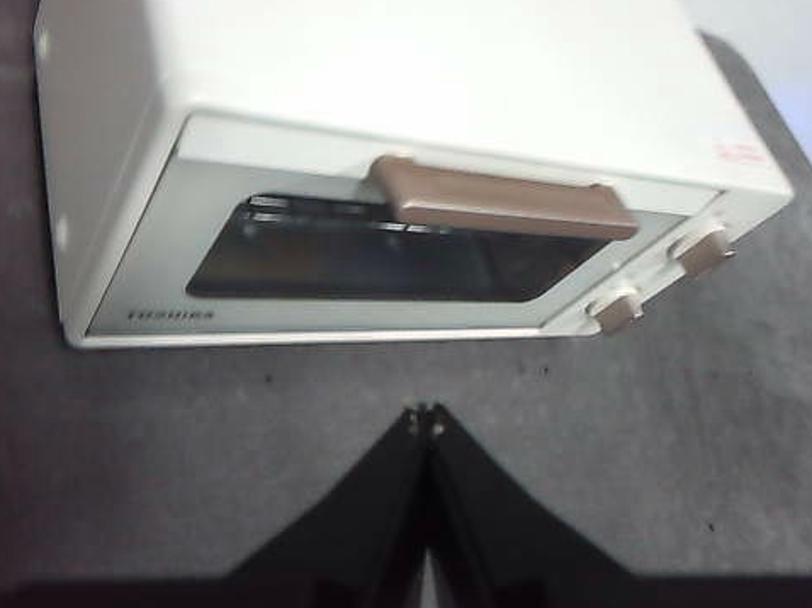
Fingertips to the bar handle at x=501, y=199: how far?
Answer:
199 millimetres
